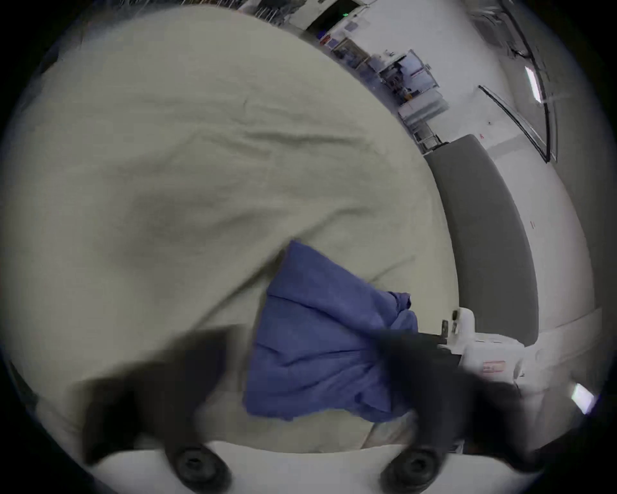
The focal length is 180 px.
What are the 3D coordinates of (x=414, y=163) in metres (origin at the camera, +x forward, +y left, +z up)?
(0.750, -0.529, 0.420)

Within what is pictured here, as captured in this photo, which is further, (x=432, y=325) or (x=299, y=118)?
(x=432, y=325)

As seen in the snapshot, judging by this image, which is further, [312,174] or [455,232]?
[455,232]

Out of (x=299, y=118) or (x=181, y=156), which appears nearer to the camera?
(x=181, y=156)

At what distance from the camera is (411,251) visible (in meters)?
0.398

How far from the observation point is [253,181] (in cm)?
18.2

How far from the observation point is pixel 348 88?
53.5 cm

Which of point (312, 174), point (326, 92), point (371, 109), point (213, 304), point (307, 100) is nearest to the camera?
point (213, 304)

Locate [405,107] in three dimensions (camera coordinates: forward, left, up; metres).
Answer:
(4.706, -3.517, 5.080)

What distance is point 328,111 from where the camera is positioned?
34.6 cm

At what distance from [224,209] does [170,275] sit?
76 millimetres

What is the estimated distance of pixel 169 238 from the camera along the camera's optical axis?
120 millimetres

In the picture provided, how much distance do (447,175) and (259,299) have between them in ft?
4.800

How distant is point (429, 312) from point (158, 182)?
0.602 metres

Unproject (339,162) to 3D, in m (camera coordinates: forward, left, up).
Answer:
(0.296, -0.054, 0.149)

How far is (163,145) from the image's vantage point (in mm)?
126

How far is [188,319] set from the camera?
4.54 inches

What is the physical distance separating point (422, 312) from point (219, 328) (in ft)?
1.468

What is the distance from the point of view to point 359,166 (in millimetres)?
340

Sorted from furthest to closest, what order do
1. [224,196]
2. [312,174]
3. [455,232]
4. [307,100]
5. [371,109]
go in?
[455,232], [371,109], [307,100], [312,174], [224,196]

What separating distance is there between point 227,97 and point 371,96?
1.007 m

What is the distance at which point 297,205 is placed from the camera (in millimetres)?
210

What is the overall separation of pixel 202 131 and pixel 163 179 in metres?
0.077
